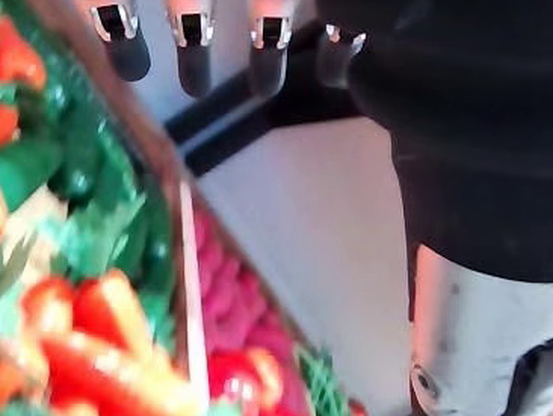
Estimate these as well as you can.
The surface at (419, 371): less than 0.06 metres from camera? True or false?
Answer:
False
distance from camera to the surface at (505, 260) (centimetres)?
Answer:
8.0 centimetres, roughly.
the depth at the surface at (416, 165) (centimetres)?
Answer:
The depth is 8.0 centimetres.
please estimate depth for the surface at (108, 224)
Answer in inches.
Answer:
Maybe 17.6 inches.
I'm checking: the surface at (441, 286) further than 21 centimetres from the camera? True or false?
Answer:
False
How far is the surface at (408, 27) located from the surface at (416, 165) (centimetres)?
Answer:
~2.6 centimetres
